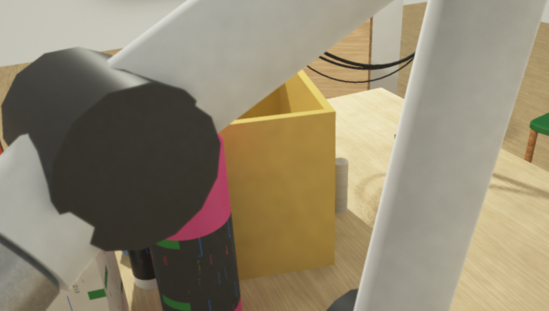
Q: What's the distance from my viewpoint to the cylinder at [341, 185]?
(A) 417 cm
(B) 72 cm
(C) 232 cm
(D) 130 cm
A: B
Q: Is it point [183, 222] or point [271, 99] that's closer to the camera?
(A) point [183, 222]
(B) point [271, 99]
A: A
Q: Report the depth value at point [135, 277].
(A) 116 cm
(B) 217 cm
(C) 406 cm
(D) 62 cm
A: D
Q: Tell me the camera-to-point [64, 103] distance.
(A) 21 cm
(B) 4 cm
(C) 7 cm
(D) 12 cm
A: A
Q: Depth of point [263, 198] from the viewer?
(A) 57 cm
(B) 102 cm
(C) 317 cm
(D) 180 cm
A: A
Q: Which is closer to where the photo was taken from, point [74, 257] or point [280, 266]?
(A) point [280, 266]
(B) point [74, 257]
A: B
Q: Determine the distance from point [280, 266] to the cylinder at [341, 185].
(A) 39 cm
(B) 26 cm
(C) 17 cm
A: C
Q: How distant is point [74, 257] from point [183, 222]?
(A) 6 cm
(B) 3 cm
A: A
